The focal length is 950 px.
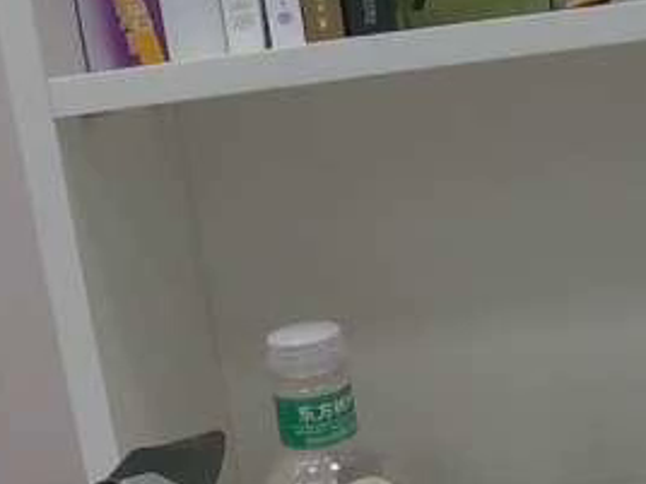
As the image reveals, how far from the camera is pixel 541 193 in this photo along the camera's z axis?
0.671 metres

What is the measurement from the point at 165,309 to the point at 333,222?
0.152m

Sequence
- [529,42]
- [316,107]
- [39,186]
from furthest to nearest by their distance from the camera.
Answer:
[316,107]
[39,186]
[529,42]

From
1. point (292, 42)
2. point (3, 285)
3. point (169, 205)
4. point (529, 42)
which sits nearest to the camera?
point (529, 42)

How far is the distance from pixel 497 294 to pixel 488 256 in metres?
0.030

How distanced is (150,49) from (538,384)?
0.380 meters

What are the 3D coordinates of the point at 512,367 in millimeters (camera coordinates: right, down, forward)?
(140, 93, 695)

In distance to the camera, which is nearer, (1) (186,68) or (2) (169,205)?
(1) (186,68)

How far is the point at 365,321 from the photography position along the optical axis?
27.47 inches

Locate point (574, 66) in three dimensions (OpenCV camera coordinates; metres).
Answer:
(0.176, -0.123, 0.652)

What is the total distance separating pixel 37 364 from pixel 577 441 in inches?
16.11

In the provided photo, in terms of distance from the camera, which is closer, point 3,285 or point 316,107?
point 316,107

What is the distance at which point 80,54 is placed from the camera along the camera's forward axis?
0.491 metres

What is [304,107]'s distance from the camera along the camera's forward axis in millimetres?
673

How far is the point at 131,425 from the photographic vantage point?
1.623 ft

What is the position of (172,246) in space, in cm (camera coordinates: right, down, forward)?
(-9.6, 0.3, 62.0)

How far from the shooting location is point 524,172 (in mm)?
669

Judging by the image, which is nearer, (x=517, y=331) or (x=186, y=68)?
(x=186, y=68)

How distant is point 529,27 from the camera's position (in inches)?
16.42

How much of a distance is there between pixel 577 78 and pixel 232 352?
12.54 inches

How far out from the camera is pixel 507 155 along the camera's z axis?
66.8 cm

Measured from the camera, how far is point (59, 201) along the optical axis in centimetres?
45.0

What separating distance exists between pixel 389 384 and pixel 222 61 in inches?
13.51
